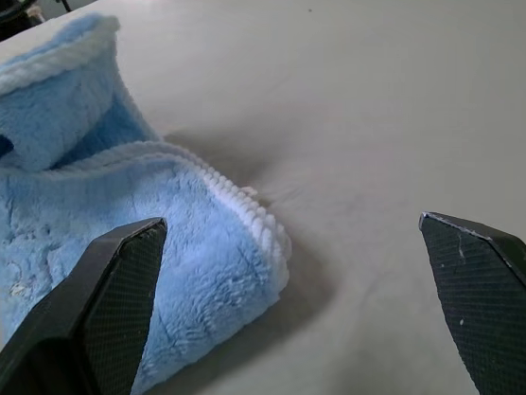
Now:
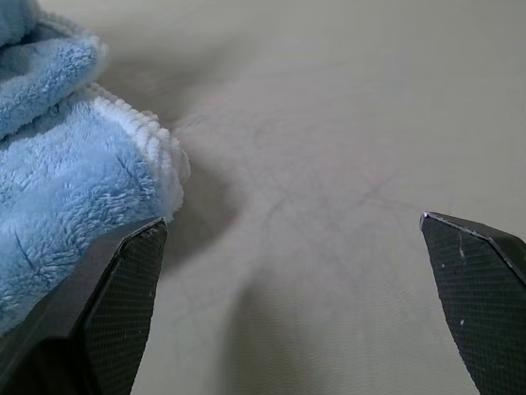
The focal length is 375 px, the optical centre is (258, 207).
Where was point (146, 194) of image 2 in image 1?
[260, 280]
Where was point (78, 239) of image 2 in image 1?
[206, 318]
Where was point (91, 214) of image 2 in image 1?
[216, 297]
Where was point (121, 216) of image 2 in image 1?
[240, 298]
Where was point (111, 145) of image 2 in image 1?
[231, 235]
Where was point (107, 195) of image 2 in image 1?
[229, 281]
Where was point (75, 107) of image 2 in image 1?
[193, 186]
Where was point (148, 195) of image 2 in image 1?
[262, 281]
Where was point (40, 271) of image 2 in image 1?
[175, 344]
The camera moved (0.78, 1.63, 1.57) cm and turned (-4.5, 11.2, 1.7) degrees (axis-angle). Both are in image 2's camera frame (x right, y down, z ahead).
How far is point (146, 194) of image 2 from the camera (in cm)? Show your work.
In image 1: (260, 280)
Lens distortion: small
Without the rotation = (260, 280) rotated by (4.5, -11.2, -1.7) degrees = (188, 252)
Shift in y = 252 - 194 = 58 px
Pixels from centre = 252 - 207 = 45 px
Depth = (focal length * move down - pixels from centre * move ahead) / shift = (375 * 1.63 - 45 * 1.57) / 58 = (611.25 - 70.65) / 58 = 540.6 / 58 = 9.3 cm
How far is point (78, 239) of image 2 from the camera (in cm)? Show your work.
In image 1: (206, 318)
Lens distortion: small
Without the rotation = (206, 318) rotated by (4.5, -11.2, -1.7) degrees = (133, 294)
Shift in x = 133 - 78 = 55 px
Pixels from centre = 133 - 258 = -125 px
Depth = (focal length * move right - pixels from centre * move ahead) / shift = (375 * 0.78 - (-125) * 1.57) / 55 = (292.5 - (-196.25)) / 55 = 488.75 / 55 = 8.9 cm
